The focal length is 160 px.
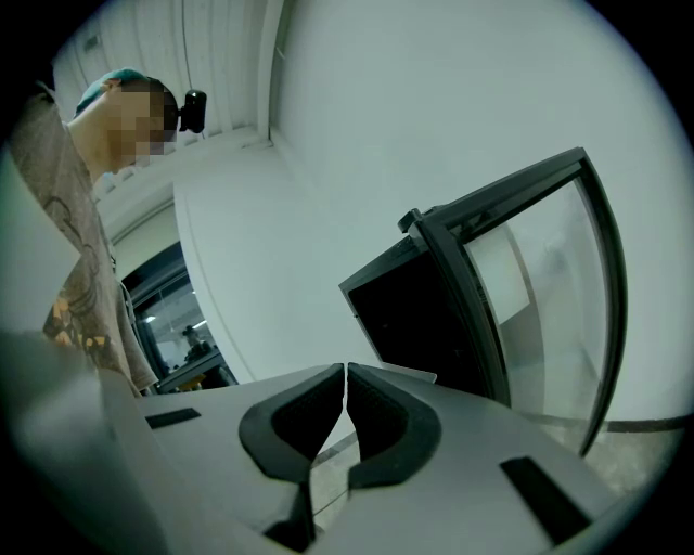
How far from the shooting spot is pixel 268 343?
3.033 feet

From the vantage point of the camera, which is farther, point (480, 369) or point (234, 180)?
point (234, 180)

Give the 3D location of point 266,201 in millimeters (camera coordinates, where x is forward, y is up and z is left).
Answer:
(1125, 614, 629)

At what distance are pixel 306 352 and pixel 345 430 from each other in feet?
2.129

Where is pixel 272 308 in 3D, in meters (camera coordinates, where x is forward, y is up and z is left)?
(0.979, -0.180, 0.473)

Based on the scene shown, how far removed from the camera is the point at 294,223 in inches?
45.18

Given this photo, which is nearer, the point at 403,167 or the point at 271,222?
the point at 403,167

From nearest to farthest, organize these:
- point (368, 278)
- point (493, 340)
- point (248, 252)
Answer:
1. point (493, 340)
2. point (368, 278)
3. point (248, 252)

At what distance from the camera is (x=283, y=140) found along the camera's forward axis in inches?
45.37

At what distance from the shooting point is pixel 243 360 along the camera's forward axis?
850mm

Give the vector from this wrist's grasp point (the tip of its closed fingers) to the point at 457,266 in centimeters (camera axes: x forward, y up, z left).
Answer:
(2.2, 6.5, -10.3)

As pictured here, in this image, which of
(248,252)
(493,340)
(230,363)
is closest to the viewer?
(493,340)

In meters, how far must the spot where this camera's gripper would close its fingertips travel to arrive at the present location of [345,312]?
1.021

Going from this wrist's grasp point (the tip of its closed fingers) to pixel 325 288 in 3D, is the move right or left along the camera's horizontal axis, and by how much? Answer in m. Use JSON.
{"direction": "left", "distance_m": 0.140}

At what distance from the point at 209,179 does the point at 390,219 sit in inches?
58.89

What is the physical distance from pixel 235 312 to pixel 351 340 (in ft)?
2.561

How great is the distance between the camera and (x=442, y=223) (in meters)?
0.130

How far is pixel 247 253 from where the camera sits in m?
1.003

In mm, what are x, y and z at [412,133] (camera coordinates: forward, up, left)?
(494, 578, -257)

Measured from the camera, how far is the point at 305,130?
0.947 meters

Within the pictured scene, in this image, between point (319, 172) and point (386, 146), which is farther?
point (319, 172)

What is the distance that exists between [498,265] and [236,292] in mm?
1178

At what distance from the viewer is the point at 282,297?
3.324 feet

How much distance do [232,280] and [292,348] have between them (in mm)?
585

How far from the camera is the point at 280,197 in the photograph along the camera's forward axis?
1166mm

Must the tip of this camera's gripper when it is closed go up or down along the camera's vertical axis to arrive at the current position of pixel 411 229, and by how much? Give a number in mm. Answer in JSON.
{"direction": "up", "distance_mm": 106}

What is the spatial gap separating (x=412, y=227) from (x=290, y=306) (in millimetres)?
991
